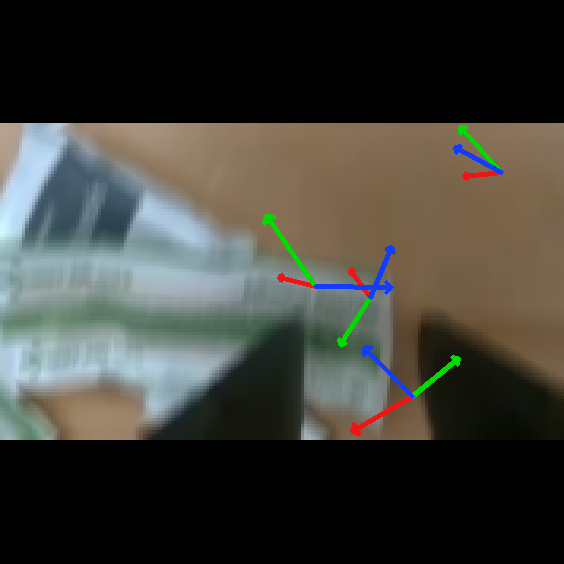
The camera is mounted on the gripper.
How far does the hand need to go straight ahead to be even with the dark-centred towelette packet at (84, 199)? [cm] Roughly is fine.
1 cm.
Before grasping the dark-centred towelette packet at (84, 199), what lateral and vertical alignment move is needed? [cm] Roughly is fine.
6 cm to the left / 3 cm up.
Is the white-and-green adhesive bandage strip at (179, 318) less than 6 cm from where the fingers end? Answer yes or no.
Yes.
